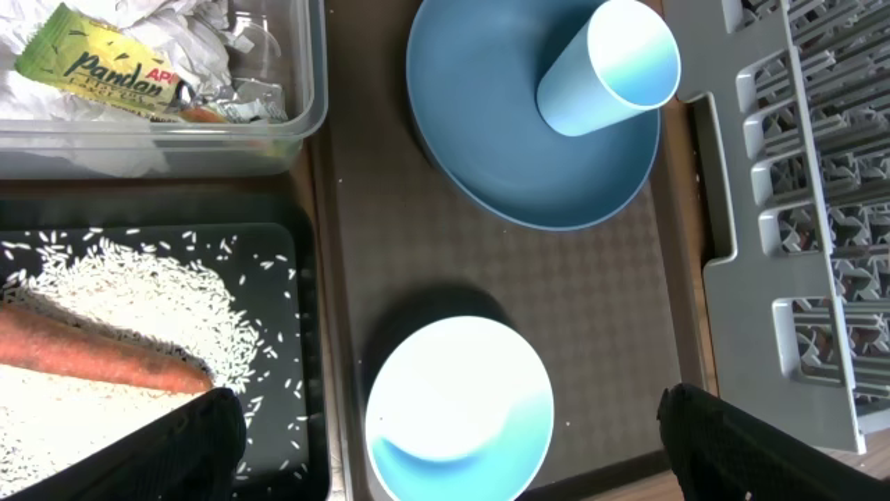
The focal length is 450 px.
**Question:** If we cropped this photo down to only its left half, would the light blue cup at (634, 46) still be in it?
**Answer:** no

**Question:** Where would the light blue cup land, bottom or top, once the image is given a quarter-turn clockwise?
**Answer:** bottom

